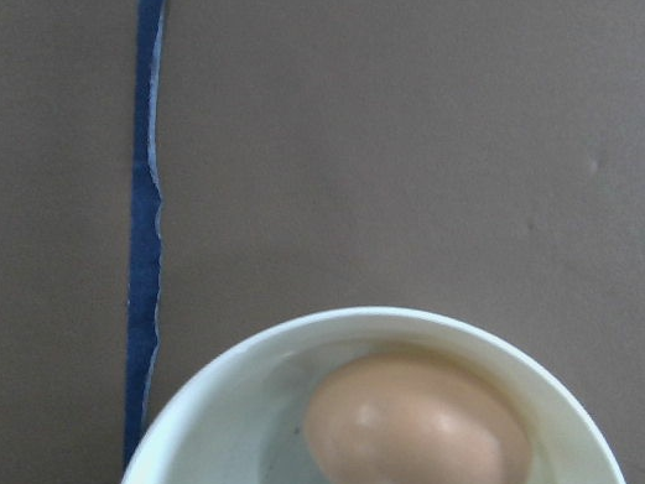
From the viewpoint of this photo, the spot at [57, 302] is 18.3 centimetres away.
The spot at [624, 97] appears at a camera distance of 18.8 centimetres.
As the crow flies, the spot at [624, 97] to the spot at [383, 78] is 7.9 centimetres.
The spot at [216, 136] is at a depth of 18.8 centimetres.
The camera sees the spot at [530, 319] at a depth of 18.1 centimetres.
